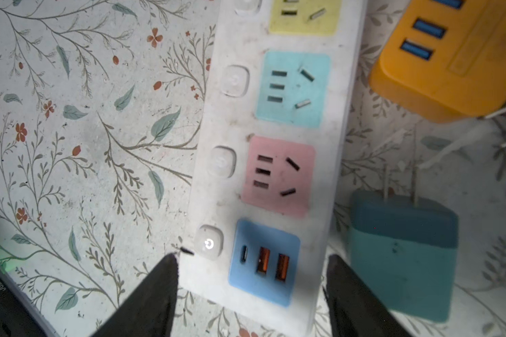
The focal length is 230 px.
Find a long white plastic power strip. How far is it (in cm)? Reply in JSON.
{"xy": [231, 125], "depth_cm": 12.6}
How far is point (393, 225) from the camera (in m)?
0.104
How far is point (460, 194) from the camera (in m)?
0.117
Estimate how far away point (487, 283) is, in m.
0.113
